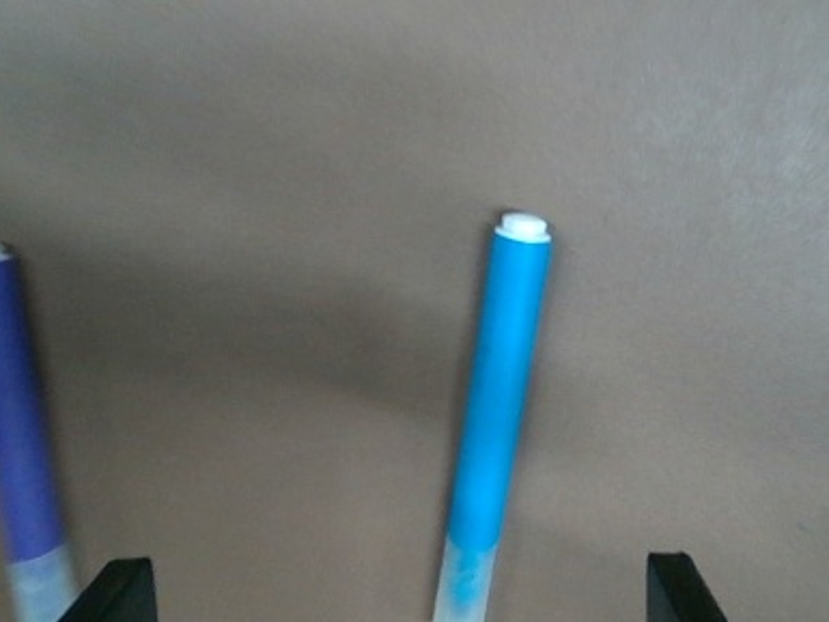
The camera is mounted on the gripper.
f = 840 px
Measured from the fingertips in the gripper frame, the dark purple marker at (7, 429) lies 11.9 cm to the left, 0.4 cm up and 7.9 cm forward.
